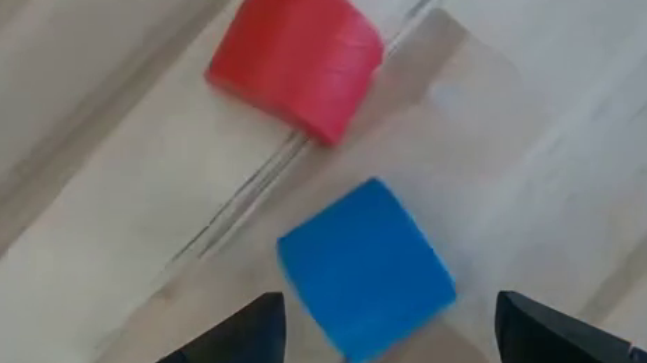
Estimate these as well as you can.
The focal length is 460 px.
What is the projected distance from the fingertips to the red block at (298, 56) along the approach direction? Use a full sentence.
The forward offset of the red block at (298, 56) from the gripper's fingertips along the gripper's axis is 0.8 inches.
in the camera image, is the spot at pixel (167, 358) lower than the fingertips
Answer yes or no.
Yes.
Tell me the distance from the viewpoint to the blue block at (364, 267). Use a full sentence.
From the lens, the blue block at (364, 267) is about 4.2 inches away.
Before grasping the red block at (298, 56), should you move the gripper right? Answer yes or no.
No
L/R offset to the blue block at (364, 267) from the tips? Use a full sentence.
The sideways correction needed to align the end effector with the blue block at (364, 267) is 0.3 inches to the left.
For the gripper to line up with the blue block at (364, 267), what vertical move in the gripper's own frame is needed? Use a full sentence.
In the wrist view, the vertical jog that puts the tool tip in line with the blue block at (364, 267) is 0.4 inches up.
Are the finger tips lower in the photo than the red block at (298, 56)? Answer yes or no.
Yes.
